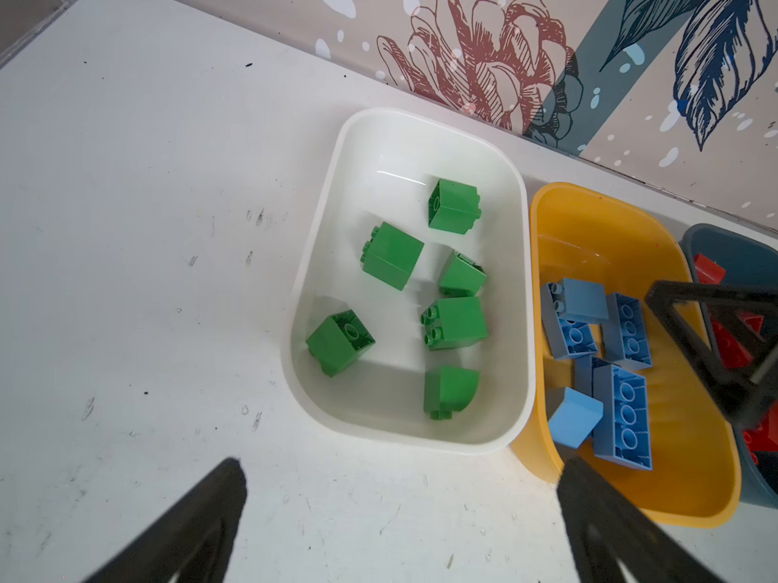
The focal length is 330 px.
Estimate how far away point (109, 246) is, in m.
0.242
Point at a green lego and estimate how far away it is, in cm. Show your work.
Position in the image: (390, 249)
Edges: (366, 242), (413, 267)
Apparent size = sqrt((413 - 366)^2 + (267 - 242)^2) = 53 px
True size ≈ 4.1 cm
Depth = focal length * true size / apparent size = 330 * 4.1 / 53 = 25.5 cm
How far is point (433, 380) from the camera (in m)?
0.243
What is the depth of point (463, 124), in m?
0.397
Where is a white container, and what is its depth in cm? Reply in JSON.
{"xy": [397, 150], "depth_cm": 30.9}
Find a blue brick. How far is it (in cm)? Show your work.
Position in the image: (623, 331)
Edges: (603, 335), (645, 328)
Apparent size = sqrt((645 - 603)^2 + (335 - 328)^2) = 43 px
True size ≈ 4.2 cm
Depth = focal length * true size / apparent size = 330 * 4.2 / 43 = 32.2 cm
